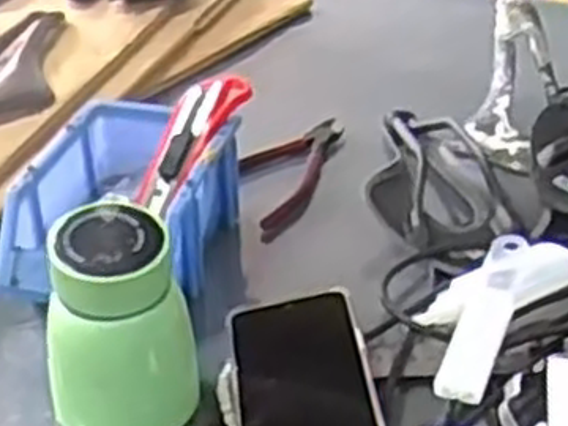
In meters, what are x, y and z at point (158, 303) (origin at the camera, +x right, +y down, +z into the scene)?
(-0.068, 0.049, 0.589)

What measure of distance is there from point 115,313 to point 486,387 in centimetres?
21.2

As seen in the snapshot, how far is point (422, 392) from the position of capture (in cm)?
63.9

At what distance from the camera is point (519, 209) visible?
0.79m

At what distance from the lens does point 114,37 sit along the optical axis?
101.4 centimetres

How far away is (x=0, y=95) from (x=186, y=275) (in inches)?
11.37

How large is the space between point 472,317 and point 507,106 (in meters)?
0.28

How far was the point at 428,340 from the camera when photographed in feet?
2.19

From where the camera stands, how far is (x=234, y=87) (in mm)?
788

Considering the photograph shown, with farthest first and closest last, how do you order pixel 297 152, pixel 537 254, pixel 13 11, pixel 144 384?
pixel 13 11 > pixel 297 152 > pixel 537 254 > pixel 144 384

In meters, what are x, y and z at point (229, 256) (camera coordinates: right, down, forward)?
(-0.040, 0.032, 0.806)

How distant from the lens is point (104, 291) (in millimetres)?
559

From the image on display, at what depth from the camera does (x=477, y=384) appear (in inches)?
24.13

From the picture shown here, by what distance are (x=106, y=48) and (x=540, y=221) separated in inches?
16.85

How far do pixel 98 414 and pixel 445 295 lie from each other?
23.0 cm

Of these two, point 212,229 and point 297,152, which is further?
point 297,152

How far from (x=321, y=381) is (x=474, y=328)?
0.10 metres

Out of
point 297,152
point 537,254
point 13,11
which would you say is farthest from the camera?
point 13,11

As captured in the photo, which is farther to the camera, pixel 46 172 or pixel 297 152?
pixel 297 152

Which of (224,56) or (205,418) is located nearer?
(205,418)

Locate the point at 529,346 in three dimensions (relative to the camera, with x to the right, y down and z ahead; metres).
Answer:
(0.146, 0.080, 0.663)

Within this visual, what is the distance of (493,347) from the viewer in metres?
0.63

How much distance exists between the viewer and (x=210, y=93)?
0.79 m
